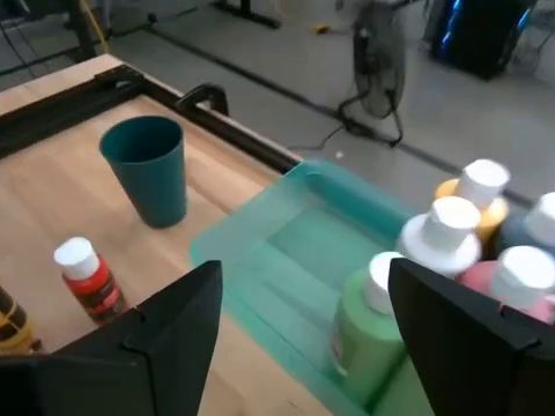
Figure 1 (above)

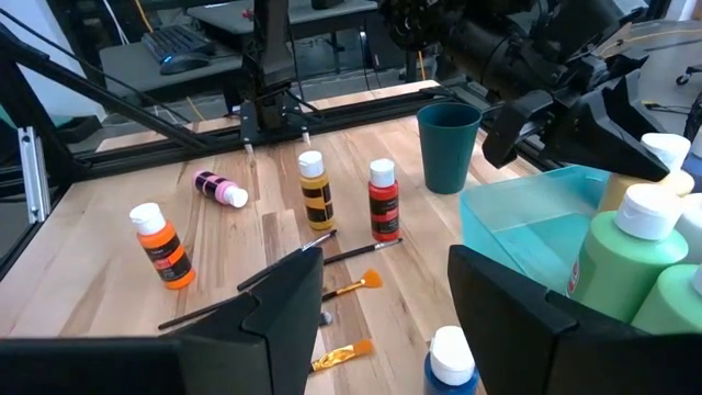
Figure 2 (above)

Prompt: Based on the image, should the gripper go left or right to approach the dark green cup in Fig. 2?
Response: Right.

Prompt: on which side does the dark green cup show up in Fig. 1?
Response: Left.

